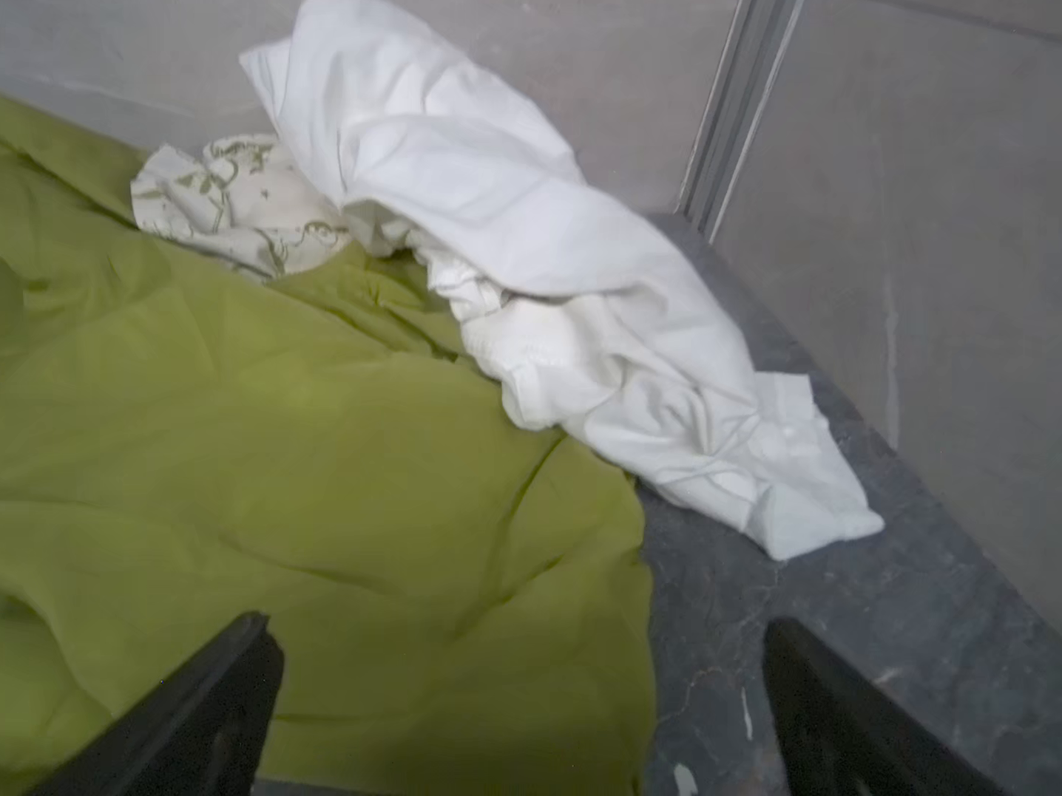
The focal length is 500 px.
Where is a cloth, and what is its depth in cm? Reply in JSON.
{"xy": [596, 326], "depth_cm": 19.8}
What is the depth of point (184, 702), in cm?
7.1
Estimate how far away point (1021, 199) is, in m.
0.268
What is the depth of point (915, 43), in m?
0.318
